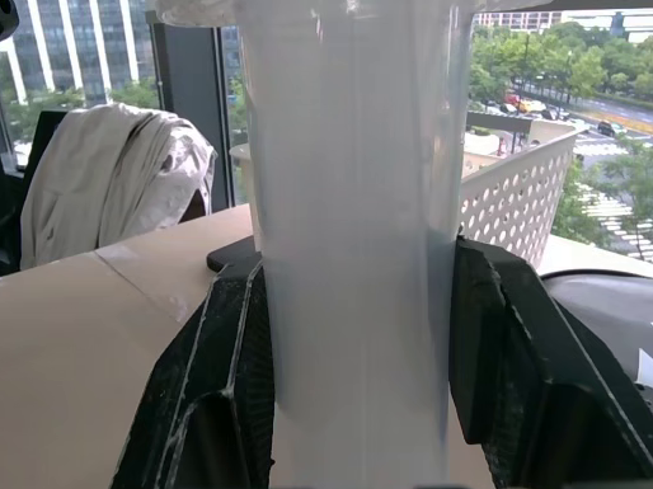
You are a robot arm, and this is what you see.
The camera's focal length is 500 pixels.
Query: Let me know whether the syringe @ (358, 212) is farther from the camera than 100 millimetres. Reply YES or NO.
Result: NO
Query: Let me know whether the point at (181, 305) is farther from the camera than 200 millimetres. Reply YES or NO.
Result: YES
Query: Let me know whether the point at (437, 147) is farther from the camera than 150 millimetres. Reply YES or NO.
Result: NO
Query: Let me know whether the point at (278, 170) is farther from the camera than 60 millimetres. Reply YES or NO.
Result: YES
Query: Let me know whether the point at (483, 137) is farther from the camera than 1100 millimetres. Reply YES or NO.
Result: NO
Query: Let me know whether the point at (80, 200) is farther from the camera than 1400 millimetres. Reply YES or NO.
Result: NO
